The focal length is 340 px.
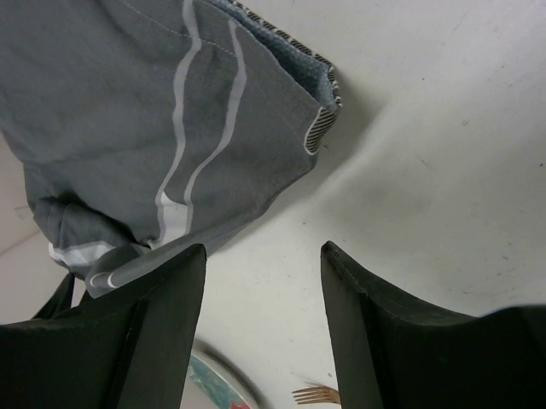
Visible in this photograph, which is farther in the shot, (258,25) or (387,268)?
(387,268)

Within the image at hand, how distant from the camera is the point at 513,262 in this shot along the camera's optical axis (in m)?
0.135

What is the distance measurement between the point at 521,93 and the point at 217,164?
16.0cm

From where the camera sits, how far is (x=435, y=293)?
0.171m

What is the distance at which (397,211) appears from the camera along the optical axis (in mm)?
157

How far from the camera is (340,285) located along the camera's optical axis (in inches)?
4.22

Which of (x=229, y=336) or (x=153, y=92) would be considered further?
(x=229, y=336)

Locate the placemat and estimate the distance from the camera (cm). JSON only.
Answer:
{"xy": [128, 111], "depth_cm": 24.4}

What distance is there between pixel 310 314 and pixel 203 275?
0.142 meters

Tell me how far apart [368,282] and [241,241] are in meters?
0.176

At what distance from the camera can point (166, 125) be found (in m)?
0.228

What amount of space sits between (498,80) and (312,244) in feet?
0.436

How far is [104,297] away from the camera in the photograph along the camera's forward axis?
3.50 inches

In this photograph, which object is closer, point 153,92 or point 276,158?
point 276,158

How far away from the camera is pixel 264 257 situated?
0.260 meters

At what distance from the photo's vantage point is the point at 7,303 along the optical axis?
0.705 meters

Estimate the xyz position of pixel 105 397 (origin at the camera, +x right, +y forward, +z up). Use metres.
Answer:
(-0.034, 0.067, -0.038)

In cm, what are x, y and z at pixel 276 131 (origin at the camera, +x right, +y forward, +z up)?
(0.1, 17.2, 3.8)
